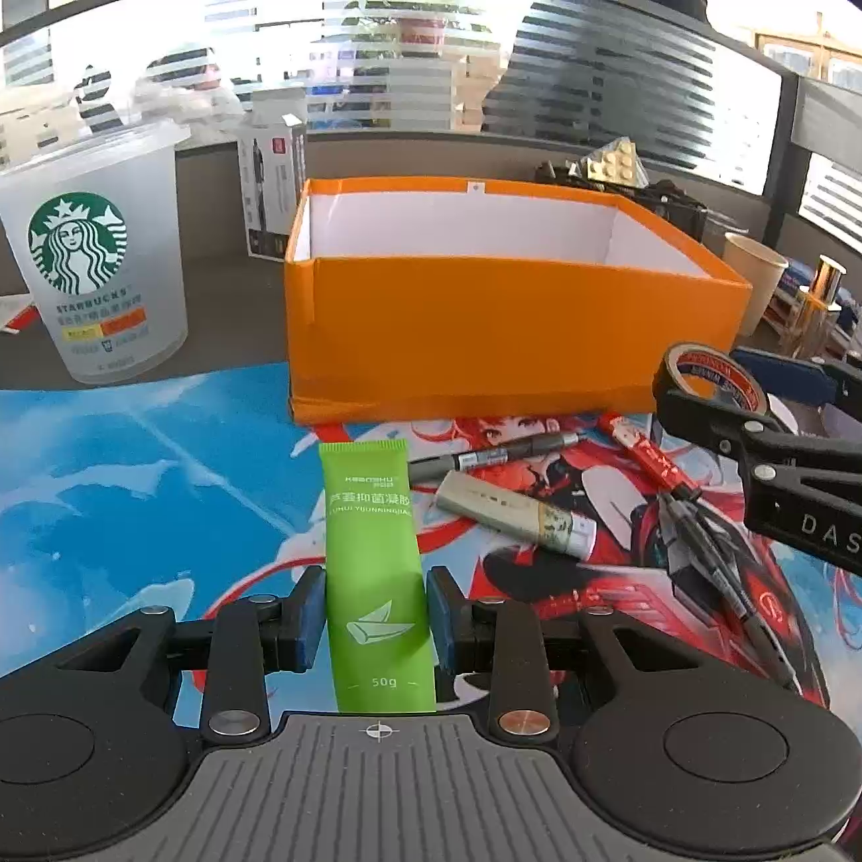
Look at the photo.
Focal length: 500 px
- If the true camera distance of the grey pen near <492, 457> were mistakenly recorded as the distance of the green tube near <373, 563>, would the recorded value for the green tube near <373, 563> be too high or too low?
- Too high.
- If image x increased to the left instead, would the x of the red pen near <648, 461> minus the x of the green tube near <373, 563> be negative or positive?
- Negative.
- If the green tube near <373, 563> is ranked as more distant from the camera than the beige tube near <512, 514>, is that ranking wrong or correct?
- Wrong.
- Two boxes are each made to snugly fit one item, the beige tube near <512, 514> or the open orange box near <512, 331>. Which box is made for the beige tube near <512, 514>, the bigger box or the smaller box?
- The smaller box.
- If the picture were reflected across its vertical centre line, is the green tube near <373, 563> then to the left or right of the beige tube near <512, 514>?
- Right.
